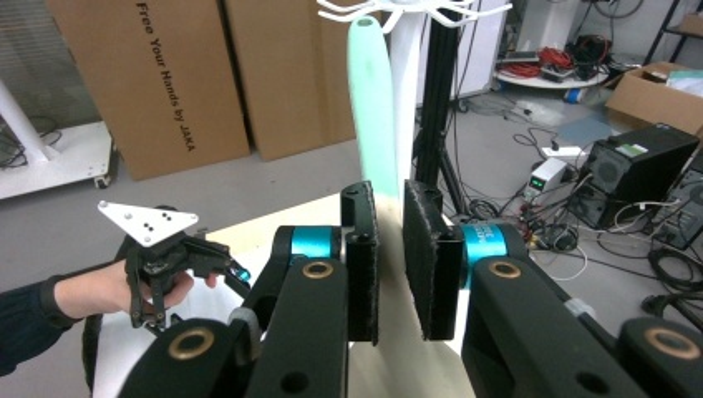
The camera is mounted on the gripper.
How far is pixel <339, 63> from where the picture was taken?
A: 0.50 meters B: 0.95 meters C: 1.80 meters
C

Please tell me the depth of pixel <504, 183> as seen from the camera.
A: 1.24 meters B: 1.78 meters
B

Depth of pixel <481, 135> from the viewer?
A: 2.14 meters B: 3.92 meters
A

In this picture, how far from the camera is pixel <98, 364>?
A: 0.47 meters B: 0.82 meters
A

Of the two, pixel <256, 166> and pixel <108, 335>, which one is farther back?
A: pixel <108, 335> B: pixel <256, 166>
B

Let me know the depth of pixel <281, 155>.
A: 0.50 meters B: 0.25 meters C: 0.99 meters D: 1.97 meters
D

